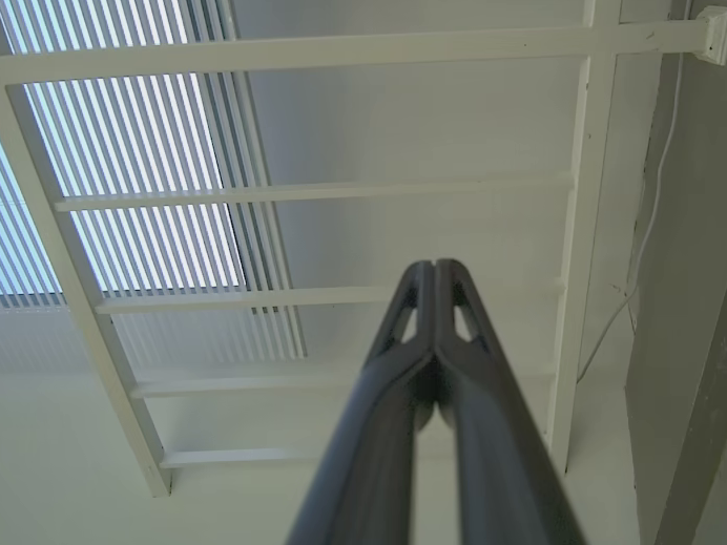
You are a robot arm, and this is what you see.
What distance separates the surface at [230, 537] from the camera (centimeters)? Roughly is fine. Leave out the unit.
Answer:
103
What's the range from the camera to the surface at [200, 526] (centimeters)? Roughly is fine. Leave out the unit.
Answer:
105
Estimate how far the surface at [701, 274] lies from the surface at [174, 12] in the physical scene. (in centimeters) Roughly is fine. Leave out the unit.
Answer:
82
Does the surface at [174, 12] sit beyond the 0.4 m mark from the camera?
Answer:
Yep.
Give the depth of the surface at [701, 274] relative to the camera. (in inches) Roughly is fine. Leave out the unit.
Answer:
27
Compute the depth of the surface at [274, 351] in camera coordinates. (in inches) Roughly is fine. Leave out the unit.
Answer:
43
